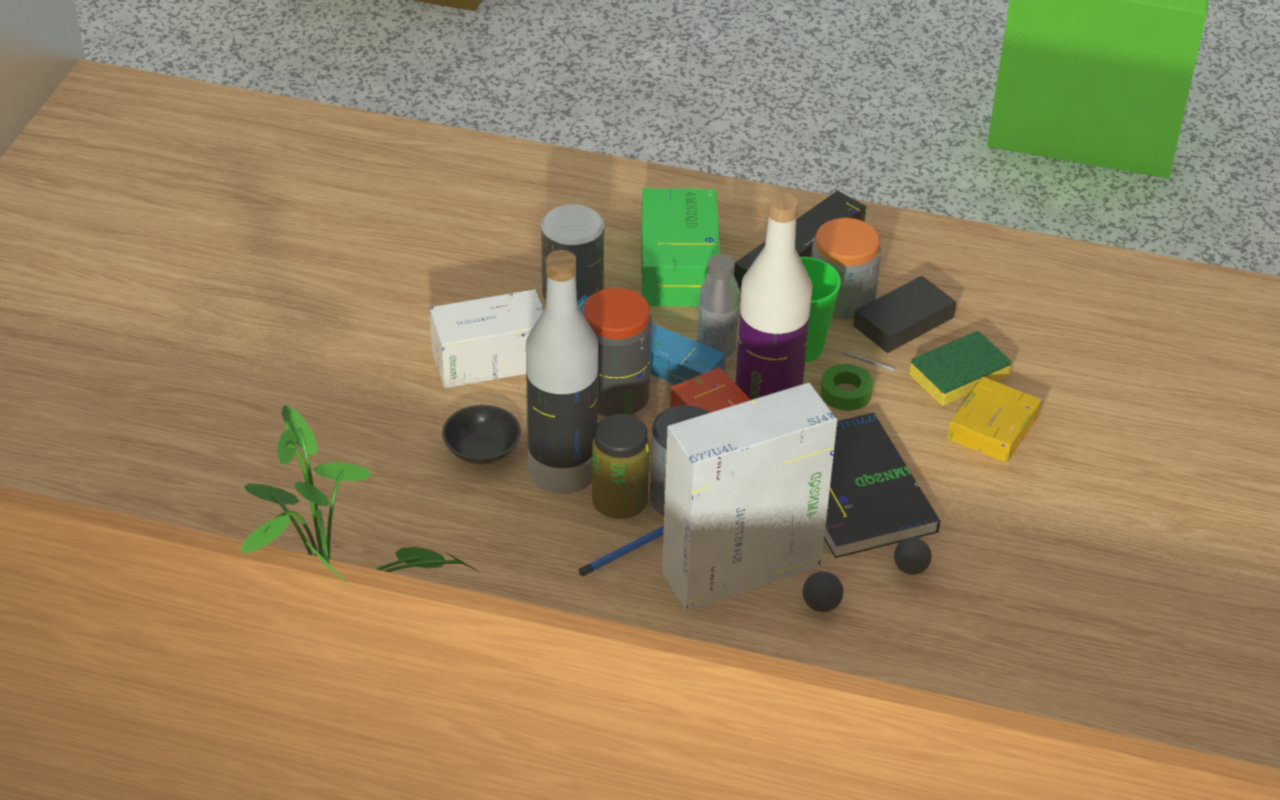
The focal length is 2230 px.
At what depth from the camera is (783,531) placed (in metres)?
2.300

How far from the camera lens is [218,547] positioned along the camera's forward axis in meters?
1.969

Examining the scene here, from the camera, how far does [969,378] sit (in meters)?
2.549

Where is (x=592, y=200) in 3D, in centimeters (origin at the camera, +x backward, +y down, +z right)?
(-281.6, -25.2, -6.0)

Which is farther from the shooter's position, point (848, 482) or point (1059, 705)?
point (848, 482)

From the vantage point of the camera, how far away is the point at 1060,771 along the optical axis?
1.857 m

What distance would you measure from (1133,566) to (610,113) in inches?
77.02

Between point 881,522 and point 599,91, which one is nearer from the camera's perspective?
point 881,522

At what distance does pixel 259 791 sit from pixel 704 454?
0.551 meters

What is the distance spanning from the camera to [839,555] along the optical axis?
7.800 feet

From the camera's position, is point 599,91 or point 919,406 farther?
point 599,91

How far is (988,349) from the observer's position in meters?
2.586

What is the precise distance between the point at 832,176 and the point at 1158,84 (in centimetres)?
58.6

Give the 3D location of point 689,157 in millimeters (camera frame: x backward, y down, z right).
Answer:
(-4013, -436, 89)

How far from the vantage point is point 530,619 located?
1.914 m

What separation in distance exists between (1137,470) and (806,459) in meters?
0.456

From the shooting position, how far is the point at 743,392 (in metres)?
2.450

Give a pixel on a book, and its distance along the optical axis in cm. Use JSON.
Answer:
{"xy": [872, 492], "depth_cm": 242.2}
